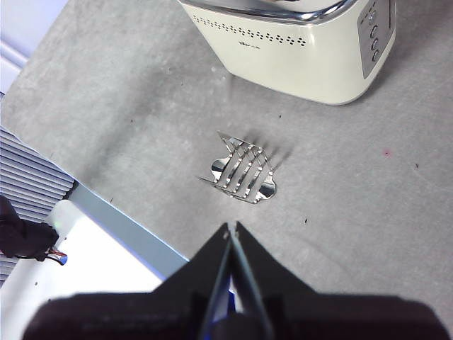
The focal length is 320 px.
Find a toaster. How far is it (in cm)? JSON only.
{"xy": [321, 51], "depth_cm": 34.0}
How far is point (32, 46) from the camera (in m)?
1.301
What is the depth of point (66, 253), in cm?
58.7
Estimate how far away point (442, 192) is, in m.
0.365
